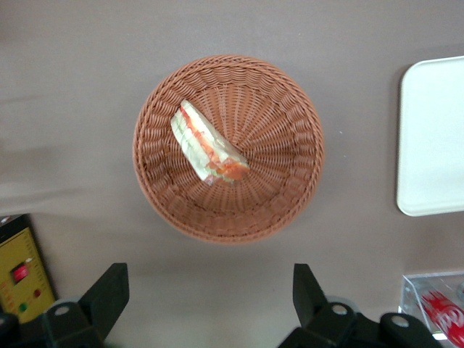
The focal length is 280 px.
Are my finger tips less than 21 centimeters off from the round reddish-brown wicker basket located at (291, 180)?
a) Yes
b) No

b) No

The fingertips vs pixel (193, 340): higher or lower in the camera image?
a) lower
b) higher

b) higher

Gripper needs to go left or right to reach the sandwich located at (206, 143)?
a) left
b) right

a) left

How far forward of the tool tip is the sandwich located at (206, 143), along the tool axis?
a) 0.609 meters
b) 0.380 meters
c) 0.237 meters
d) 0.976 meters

c) 0.237 meters

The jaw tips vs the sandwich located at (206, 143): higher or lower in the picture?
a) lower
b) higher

a) lower

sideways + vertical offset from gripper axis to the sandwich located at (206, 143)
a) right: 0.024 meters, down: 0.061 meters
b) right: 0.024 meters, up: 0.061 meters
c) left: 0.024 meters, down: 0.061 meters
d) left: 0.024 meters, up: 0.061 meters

d) left: 0.024 meters, up: 0.061 meters

